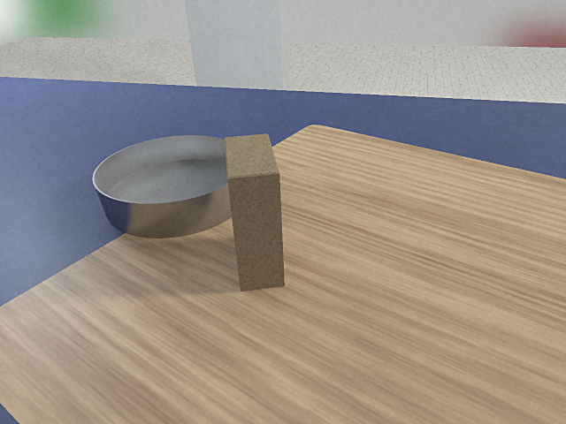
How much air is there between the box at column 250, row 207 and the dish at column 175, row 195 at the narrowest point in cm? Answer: 2.4
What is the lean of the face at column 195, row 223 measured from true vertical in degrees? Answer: 5
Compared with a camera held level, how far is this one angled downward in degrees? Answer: 32
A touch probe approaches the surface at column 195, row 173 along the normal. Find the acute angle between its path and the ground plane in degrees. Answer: 90
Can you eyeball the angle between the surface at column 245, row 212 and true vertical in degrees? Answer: 0
